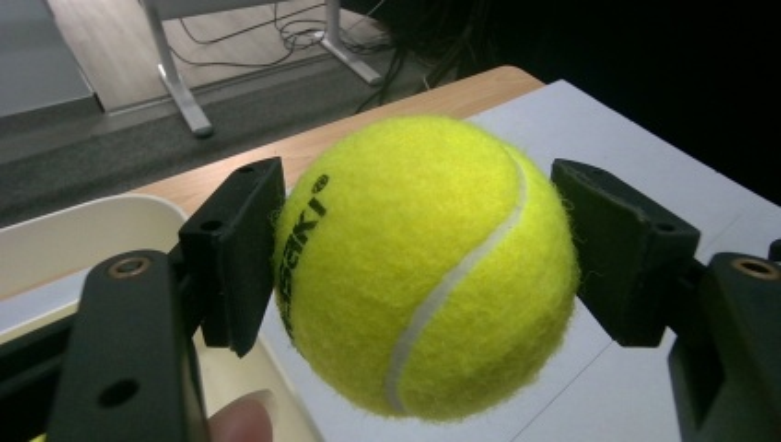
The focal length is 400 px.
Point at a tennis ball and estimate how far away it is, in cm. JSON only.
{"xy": [426, 262], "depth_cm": 6.9}
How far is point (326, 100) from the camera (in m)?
1.749
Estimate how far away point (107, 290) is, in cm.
6.6
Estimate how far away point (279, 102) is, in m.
1.706
